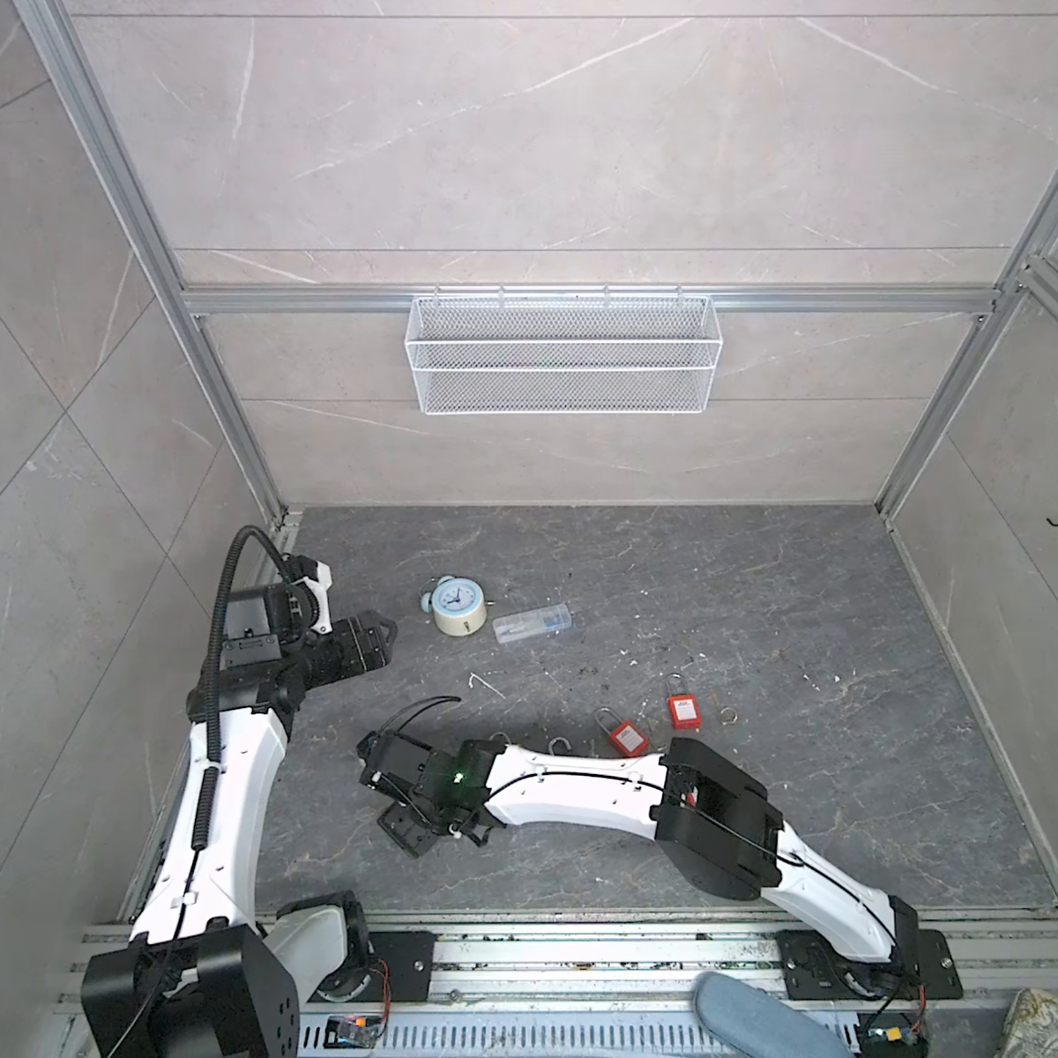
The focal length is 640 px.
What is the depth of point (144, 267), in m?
0.88
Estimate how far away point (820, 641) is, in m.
1.05
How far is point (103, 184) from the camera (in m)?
0.80
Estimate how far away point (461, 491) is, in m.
1.25
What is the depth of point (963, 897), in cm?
80.6
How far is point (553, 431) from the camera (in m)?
1.14
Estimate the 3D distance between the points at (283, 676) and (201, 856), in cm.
17.1
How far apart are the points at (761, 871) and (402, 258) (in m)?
0.87
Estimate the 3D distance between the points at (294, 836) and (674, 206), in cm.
97.4
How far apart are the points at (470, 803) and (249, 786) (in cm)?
21.0
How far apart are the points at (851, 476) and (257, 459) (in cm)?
110.8
